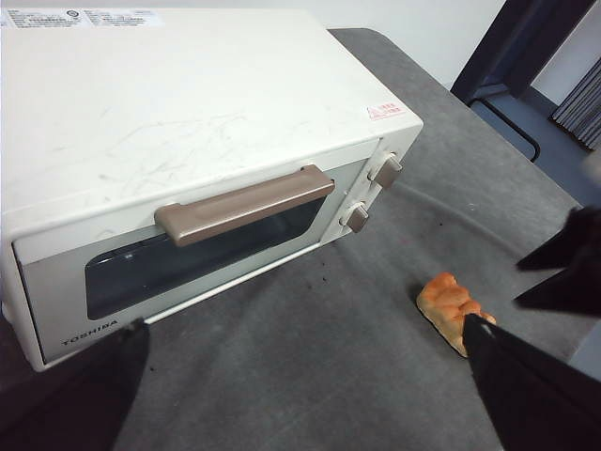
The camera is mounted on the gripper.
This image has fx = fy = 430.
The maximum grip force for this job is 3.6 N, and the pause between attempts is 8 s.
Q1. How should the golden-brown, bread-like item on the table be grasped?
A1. It should be grasped gently by its sides, with light force, so that it is not crushed or torn.

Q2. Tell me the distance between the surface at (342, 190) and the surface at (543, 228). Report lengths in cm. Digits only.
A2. 51.3

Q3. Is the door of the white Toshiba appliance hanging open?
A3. No, the door of the appliance is shut.

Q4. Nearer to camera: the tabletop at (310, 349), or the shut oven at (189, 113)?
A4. shut oven

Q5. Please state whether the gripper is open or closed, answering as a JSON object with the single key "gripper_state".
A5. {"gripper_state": "open"}

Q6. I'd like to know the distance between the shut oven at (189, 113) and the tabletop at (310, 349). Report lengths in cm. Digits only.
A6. 27.1

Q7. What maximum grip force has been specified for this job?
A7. The specified maximum grip force is 3.6 N.

